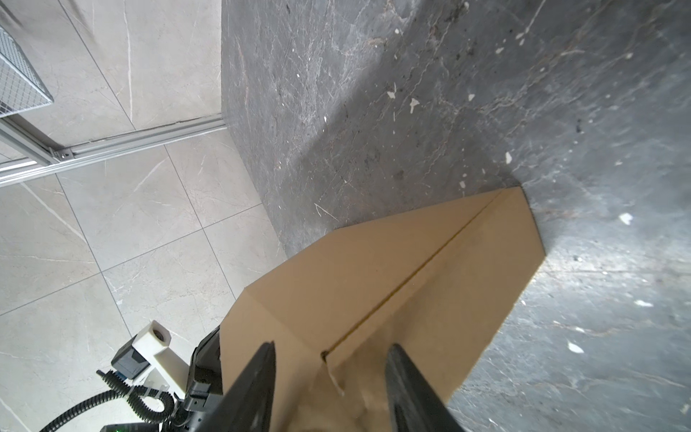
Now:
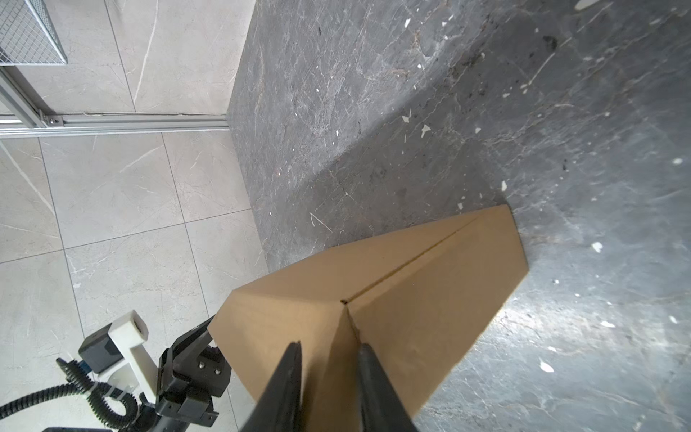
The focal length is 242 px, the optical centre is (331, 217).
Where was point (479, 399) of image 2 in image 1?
[505, 377]
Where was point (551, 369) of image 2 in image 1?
[580, 350]
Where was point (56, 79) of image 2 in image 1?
[54, 114]
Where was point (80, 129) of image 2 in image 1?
[90, 158]
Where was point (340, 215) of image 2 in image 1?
[343, 204]
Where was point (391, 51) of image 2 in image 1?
[364, 18]
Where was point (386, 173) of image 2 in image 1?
[381, 157]
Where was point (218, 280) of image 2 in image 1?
[244, 277]
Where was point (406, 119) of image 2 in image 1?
[392, 94]
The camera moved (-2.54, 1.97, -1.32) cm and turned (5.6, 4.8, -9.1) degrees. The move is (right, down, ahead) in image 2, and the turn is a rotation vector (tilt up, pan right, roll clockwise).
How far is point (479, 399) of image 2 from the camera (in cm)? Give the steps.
Match in image 1: (505, 377)
Lens distortion: small, but non-square pixels can throw off triangulation
Depth by eye: about 23.8 cm
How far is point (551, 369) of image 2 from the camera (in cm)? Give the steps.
Match in image 1: (580, 350)
Lens distortion: small, but non-square pixels can throw off triangulation
Depth by eye: about 18.3 cm
